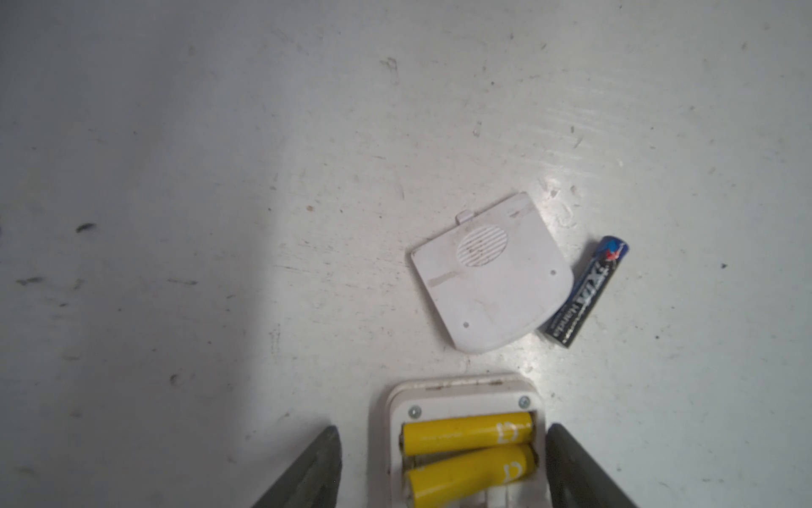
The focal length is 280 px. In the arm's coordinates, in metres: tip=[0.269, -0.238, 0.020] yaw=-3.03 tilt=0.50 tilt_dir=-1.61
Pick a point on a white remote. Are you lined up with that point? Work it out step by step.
White remote: at (465, 394)
Spot straight below the gripper: (432, 440)
Offset right in the image ≈ 0.011 m
Offset up in the image ≈ 0.015 m
Image right, in the arm's axes = (cos(yaw), sin(yaw)) = (cos(-3.03), sin(-3.03)) = (-0.994, -0.111)
Image up, in the arm's axes = (-sin(yaw), cos(yaw)) = (0.111, -0.994)
Move = offset right × image right + offset up × image up = 0.011 × (-0.994, -0.111) + 0.015 × (0.111, -0.994) = (-0.009, -0.016) m
Target = tip + move = (0.269, -0.238) + (-0.009, -0.016) = (0.260, -0.254) m
Length of the move = √((-0.009)² + (-0.016)²) = 0.018 m
Lined up (within 0.02 m)? 0.018 < 0.02, so yes
